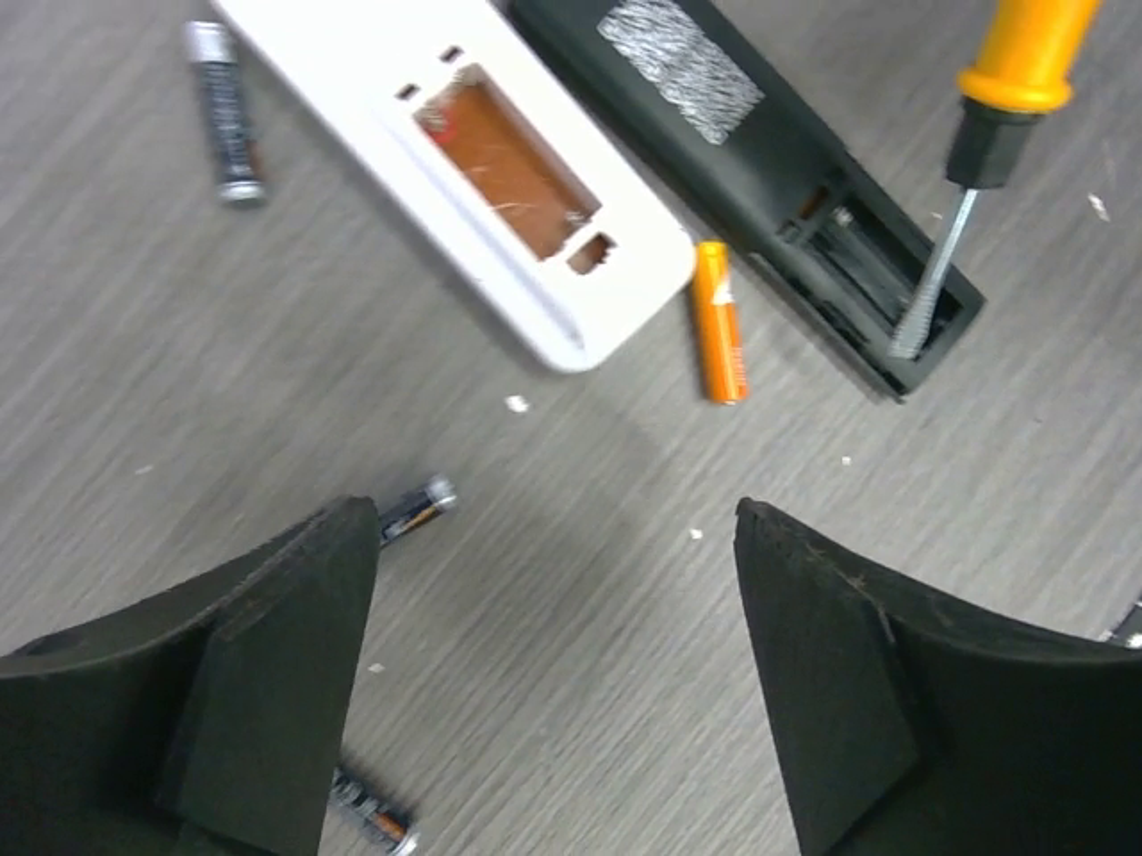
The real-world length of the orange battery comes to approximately 4.3cm.
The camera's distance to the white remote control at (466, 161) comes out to 17.1cm.
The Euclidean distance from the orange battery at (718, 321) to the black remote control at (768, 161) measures 4.3cm.
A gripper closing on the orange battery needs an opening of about 1.1cm.
